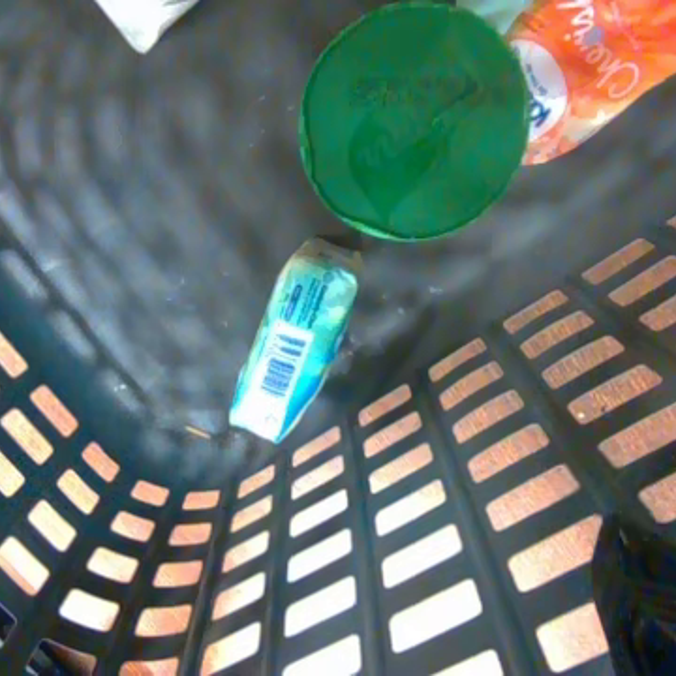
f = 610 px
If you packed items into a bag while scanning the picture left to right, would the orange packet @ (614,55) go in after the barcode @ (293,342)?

yes

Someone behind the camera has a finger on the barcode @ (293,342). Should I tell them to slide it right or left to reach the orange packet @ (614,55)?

right

